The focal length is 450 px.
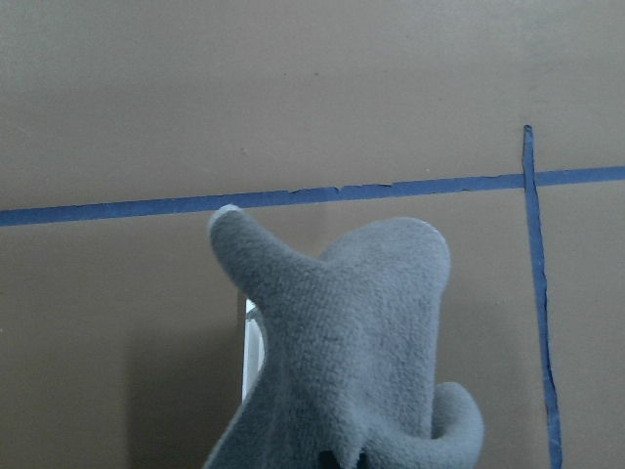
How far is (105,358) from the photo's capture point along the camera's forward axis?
0.957 feet

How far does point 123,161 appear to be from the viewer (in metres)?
0.298

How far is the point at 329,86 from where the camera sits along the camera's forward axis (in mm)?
311

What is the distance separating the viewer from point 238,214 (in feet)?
0.553

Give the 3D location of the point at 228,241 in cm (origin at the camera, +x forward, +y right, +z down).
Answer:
(16.2, -3.0, 0.2)

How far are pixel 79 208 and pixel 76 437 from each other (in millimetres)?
146

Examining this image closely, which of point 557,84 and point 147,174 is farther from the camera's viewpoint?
point 557,84

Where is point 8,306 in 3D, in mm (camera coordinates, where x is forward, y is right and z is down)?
(288, -194, 44)

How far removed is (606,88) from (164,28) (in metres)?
0.314

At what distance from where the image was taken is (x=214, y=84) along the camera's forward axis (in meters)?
0.305

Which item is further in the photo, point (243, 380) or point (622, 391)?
point (622, 391)

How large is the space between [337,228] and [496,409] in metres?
0.166

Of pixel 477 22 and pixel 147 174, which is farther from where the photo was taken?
pixel 477 22

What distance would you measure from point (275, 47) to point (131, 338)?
0.216m

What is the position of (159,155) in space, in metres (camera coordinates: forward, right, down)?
(0.300, -0.101, -0.054)

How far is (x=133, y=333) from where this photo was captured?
0.294m

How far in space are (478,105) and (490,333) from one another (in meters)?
0.159

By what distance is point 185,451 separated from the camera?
0.293 meters

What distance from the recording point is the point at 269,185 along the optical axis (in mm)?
305

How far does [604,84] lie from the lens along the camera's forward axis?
0.327 meters

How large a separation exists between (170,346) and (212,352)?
0.089 feet
